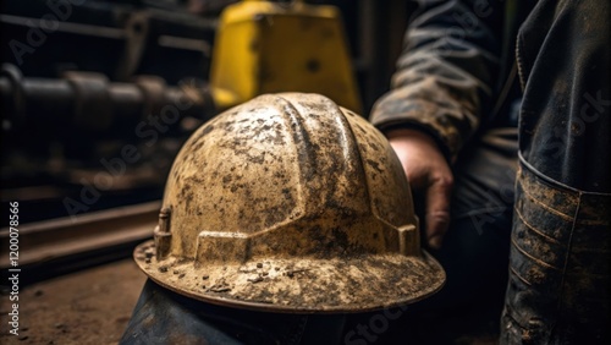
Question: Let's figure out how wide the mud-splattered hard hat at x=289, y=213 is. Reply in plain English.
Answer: It's about 23.2 centimetres across.

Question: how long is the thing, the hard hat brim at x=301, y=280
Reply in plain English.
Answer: Estimated 26.7 centimetres.

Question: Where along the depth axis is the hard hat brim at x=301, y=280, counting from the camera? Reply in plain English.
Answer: I'd estimate 61.3 centimetres.

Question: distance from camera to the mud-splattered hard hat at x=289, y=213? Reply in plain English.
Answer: It's roughly 63.6 centimetres from the lens.

